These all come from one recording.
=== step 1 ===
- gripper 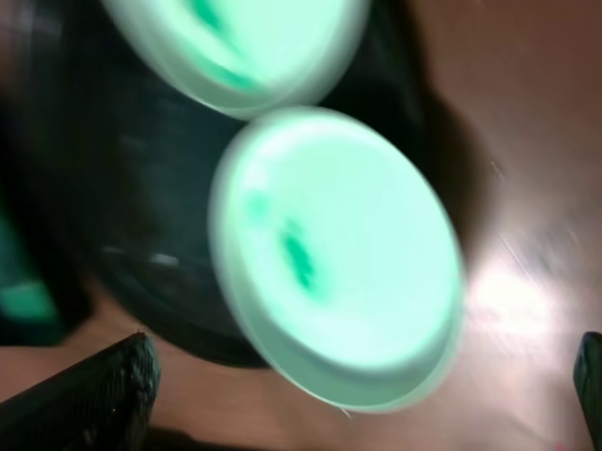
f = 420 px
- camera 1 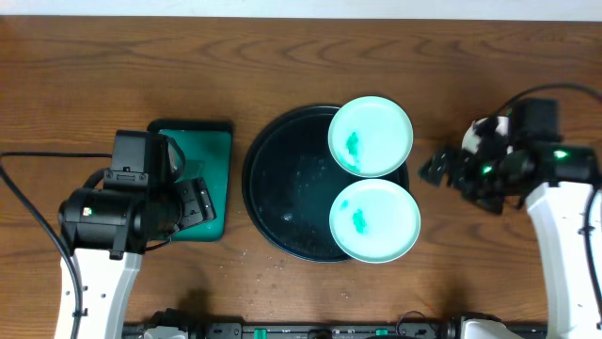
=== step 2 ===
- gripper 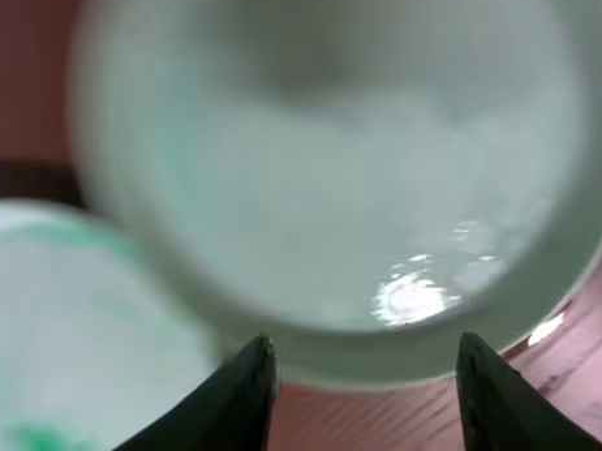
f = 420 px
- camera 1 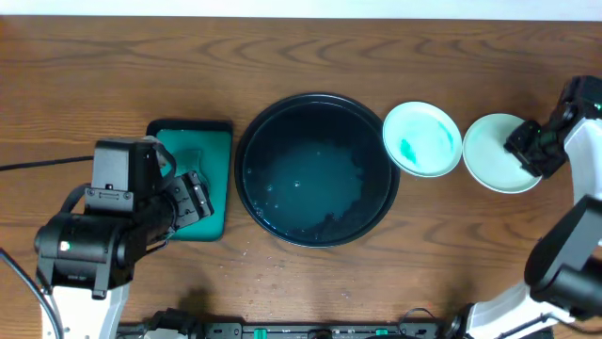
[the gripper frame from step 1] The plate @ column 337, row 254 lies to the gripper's left.
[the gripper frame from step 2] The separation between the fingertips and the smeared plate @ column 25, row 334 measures 19.9 cm.
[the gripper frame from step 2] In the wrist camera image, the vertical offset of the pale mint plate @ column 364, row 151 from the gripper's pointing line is 2.5 cm up.
